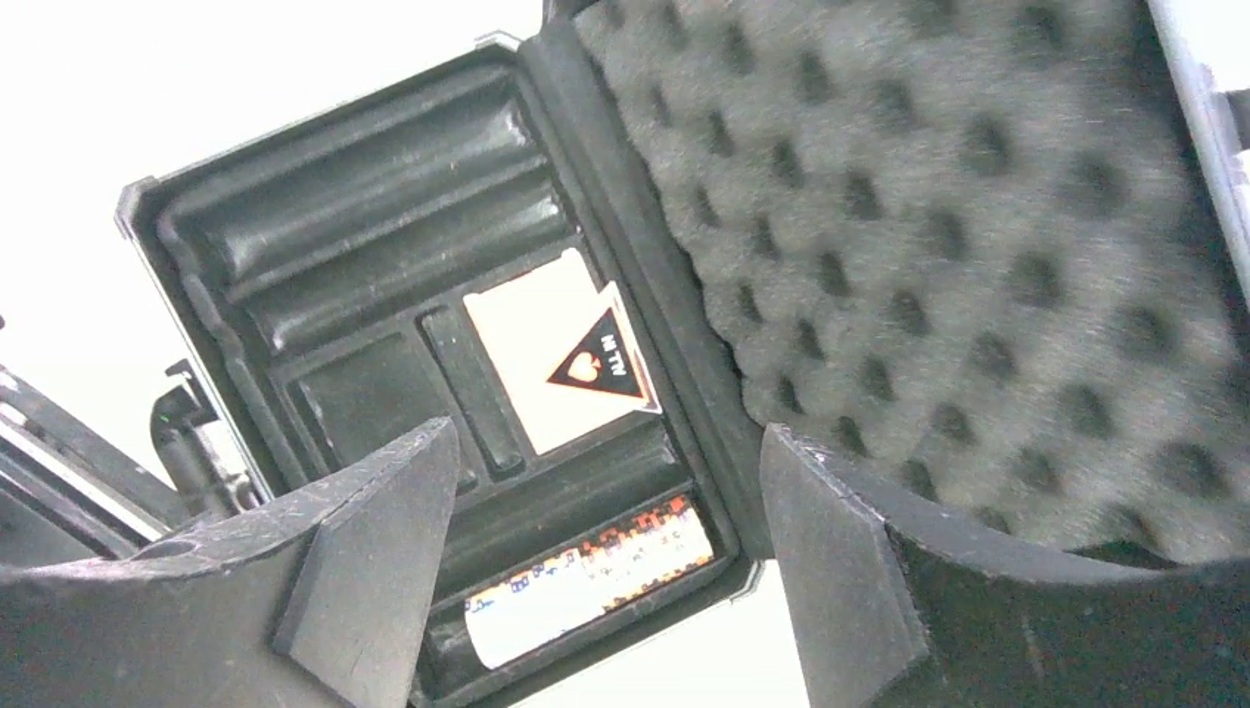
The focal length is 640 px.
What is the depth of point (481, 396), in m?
0.36
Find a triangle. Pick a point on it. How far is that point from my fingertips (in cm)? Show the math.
Where the fingertips would meet: pixel (607, 431), depth ≈ 14.9 cm
Triangle: pixel (596, 369), depth ≈ 32.2 cm
Ahead = object depth - fingertip depth = 32.2 - 14.9 = 17.3 cm
Right of the fingertips ≈ -0.9 cm
Down from the fingertips ≈ -1.0 cm
Total distance = √(ahead² + right² + down²) = √(17.3² + (-0.9)² + (-1.0)²) = 17.4 cm
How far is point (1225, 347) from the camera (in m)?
0.19
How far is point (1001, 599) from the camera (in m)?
0.06
